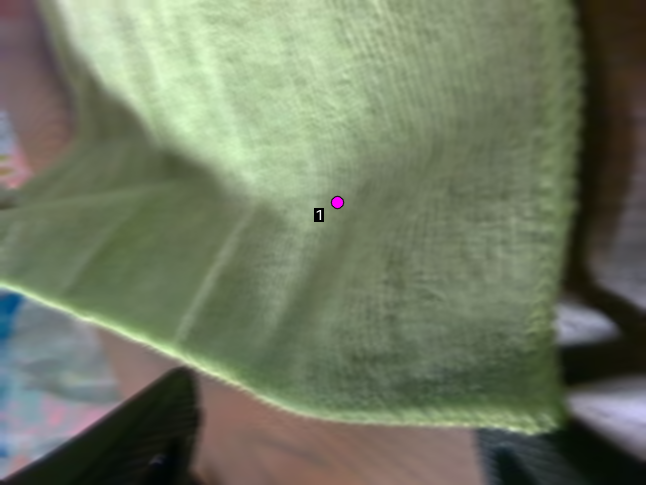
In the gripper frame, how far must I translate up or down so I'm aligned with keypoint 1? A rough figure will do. up 4 cm
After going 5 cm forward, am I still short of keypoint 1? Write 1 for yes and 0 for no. 0
